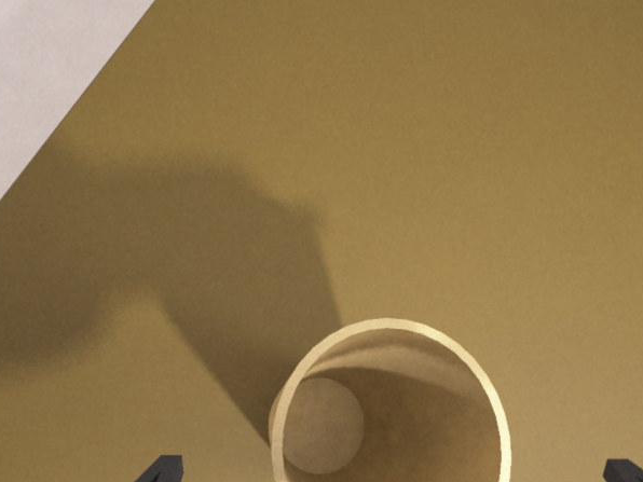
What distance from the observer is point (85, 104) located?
10.83 inches

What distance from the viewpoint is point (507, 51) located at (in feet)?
1.140

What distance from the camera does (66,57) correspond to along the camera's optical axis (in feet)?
3.414

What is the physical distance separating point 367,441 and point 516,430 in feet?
0.283

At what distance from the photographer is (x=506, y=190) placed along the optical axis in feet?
1.030

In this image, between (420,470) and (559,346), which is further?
(559,346)

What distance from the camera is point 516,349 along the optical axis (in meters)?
0.284

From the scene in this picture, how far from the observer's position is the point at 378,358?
19.5 centimetres

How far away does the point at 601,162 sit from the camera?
33.5cm

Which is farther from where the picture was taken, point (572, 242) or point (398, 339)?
point (572, 242)

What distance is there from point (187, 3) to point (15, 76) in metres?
0.899

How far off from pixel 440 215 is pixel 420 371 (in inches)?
5.37

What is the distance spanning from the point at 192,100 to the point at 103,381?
0.519 ft

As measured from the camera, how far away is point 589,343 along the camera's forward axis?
0.965ft

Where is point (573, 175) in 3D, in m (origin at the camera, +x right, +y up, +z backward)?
(0.162, 0.042, -0.328)

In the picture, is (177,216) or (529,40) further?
(529,40)

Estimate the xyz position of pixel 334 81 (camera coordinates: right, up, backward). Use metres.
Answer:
(0.008, 0.099, -0.312)
